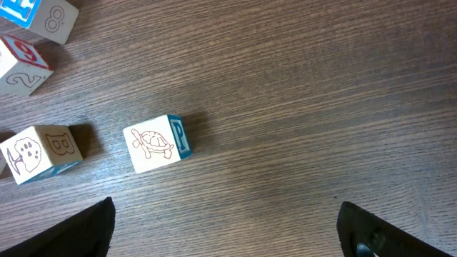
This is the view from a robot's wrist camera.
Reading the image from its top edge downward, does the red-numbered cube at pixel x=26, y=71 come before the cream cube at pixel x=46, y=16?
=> no
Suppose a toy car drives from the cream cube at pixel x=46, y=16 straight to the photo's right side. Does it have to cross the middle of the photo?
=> yes
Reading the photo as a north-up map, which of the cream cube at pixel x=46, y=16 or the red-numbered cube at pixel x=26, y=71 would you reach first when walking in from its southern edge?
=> the red-numbered cube
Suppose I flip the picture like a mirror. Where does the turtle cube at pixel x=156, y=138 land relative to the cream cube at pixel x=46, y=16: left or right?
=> left
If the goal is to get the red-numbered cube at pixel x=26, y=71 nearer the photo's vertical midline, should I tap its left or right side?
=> left
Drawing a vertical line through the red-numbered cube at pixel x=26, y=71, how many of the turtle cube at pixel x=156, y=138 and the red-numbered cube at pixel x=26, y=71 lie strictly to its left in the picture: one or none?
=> none
